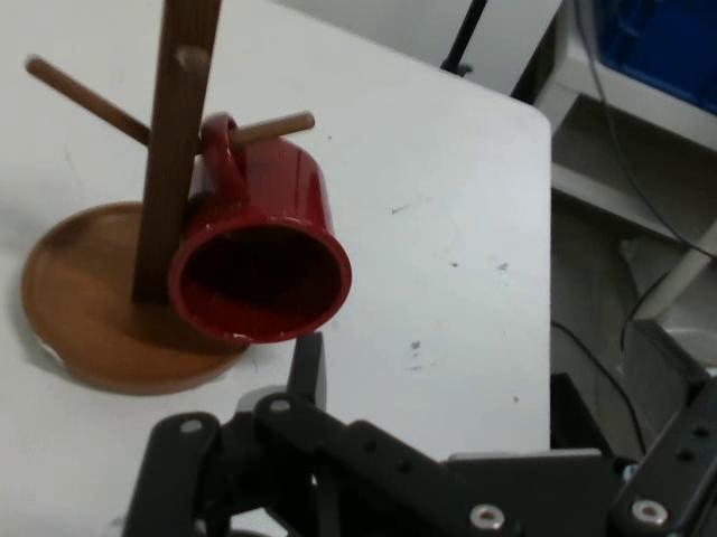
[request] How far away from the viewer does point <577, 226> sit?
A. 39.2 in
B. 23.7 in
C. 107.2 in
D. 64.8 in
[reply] D. 64.8 in
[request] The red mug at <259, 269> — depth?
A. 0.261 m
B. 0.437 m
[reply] B. 0.437 m
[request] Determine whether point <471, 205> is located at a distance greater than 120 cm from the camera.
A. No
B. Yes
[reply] A. No
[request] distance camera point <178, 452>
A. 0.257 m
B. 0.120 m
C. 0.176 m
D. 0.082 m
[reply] B. 0.120 m
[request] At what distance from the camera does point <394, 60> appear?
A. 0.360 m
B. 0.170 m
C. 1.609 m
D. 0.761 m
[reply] D. 0.761 m
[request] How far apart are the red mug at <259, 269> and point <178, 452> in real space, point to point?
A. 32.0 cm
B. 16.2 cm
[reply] A. 32.0 cm
